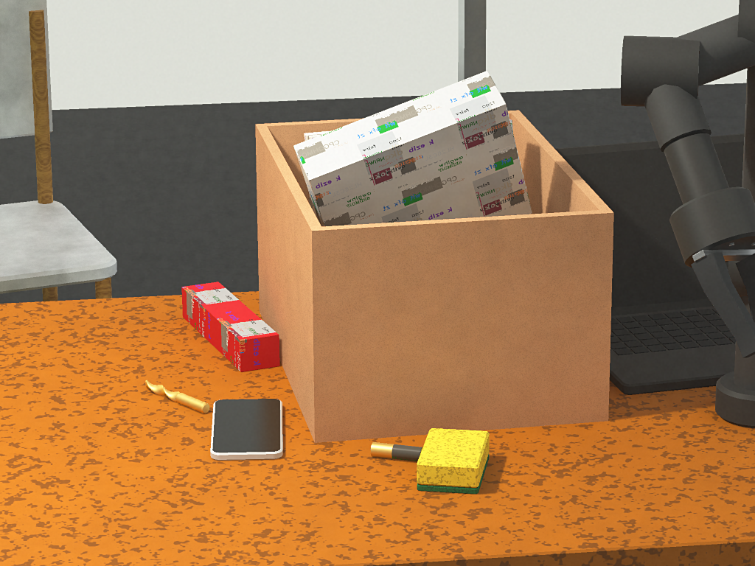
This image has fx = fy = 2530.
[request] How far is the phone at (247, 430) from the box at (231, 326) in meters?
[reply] 0.23 metres
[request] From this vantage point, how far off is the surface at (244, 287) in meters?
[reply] About 5.62 metres.
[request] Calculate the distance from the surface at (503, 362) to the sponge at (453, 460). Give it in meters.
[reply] I'd say 0.17 metres.
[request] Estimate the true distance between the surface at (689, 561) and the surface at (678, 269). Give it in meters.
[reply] They're about 0.62 metres apart.
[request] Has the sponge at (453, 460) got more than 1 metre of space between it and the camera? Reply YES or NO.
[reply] YES
